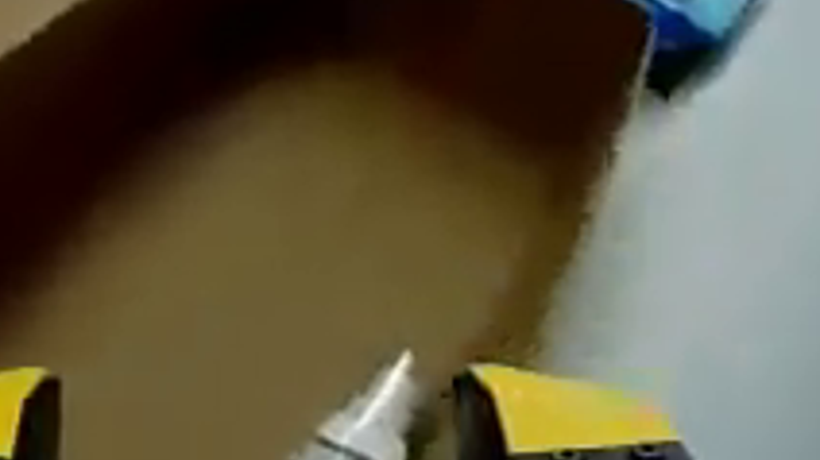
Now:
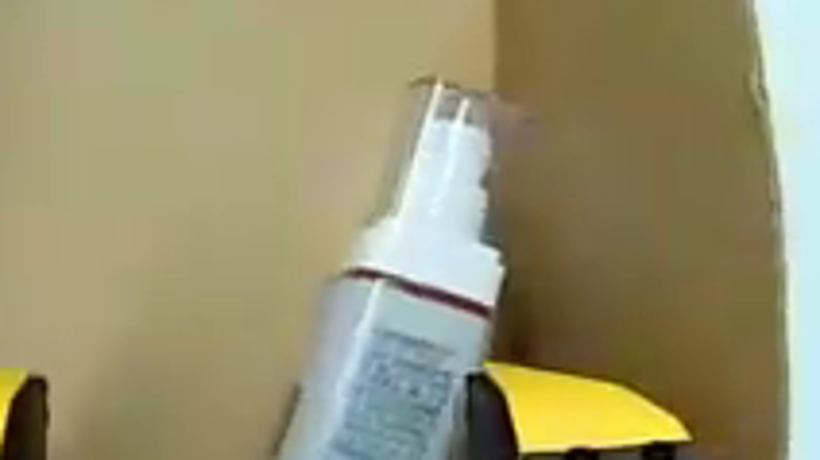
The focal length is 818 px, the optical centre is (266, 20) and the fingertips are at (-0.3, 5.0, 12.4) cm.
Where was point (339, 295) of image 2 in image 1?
[306, 452]
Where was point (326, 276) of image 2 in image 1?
[305, 440]
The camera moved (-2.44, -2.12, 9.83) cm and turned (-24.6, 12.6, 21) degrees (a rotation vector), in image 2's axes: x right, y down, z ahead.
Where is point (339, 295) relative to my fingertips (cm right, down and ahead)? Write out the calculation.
Match in image 1: (306, 452)
Lens distortion: too large to triangulate
Depth ≈ 12.6 cm
Right of the camera ≈ 1.2 cm
Down from the camera ≈ 4.4 cm
From the fingertips = (right, down, depth) - fingertips = (1.2, 4.4, 12.6) - (-0.3, 5.0, 12.4) = (1.5, -0.6, 0.2) cm
Between the fingers? yes
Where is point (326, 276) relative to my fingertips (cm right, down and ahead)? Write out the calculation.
Match in image 1: (305, 440)
Lens distortion: too large to triangulate
Depth ≈ 16.1 cm
Right of the camera ≈ 1.2 cm
Down from the camera ≈ 5.2 cm
From the fingertips = (right, down, depth) - fingertips = (1.2, 5.2, 16.1) - (-0.3, 5.0, 12.4) = (1.5, 0.2, 3.7) cm
Between the fingers? no
